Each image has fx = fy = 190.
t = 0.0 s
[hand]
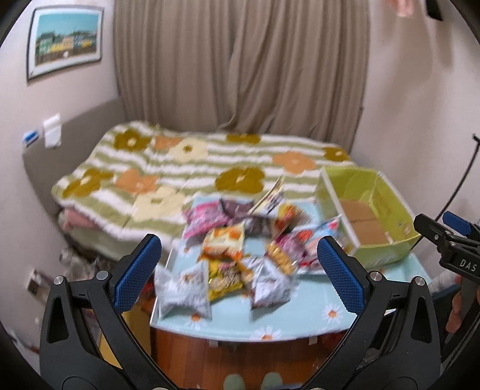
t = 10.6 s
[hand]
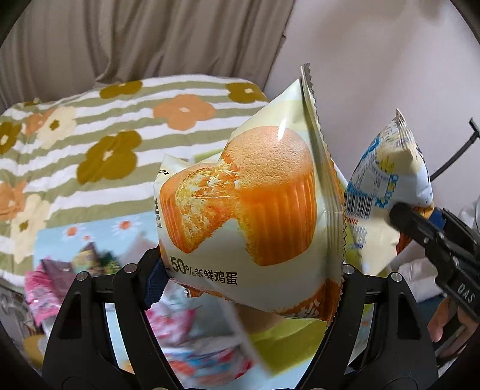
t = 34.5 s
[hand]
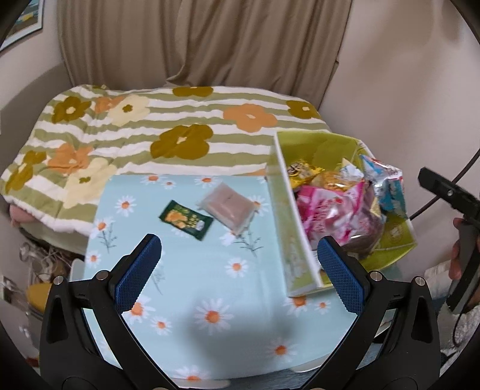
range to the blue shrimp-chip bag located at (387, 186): 26.5 centimetres
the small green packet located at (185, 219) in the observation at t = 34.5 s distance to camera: 35.1 centimetres
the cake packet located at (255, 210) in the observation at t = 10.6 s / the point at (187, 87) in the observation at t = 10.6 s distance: 106.6 centimetres
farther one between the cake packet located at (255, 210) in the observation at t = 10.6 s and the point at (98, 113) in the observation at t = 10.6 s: the point at (98, 113) in the observation at t = 10.6 s
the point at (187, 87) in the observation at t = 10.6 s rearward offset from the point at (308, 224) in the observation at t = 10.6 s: 85.3 centimetres
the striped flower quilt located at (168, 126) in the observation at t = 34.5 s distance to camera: 84.5 centimetres
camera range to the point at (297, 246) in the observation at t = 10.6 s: 6.2 centimetres
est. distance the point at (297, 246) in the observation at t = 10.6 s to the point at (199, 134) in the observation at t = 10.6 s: 74.9 centimetres
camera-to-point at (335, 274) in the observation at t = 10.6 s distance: 6.0 centimetres
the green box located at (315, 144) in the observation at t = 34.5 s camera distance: 42.5 centimetres
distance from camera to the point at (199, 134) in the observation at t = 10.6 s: 74.8 centimetres
